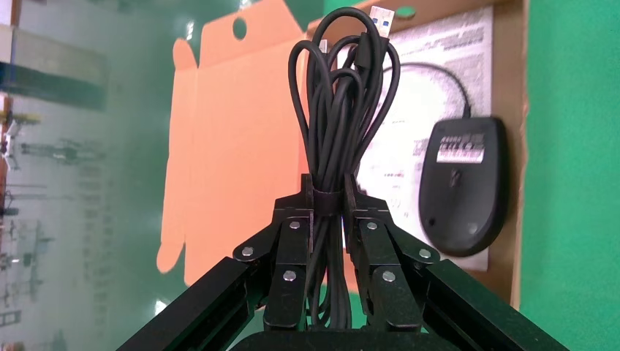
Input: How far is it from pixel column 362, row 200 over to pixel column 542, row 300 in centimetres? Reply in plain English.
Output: About 16.1 cm apart.
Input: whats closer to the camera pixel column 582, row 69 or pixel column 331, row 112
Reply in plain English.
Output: The closer one is pixel column 331, row 112.
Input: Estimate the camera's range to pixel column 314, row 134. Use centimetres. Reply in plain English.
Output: 15.7 cm, roughly.
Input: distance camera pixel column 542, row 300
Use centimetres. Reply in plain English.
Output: Approximately 20.8 cm.
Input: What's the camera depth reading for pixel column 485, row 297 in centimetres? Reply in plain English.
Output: It's about 9.0 cm away.
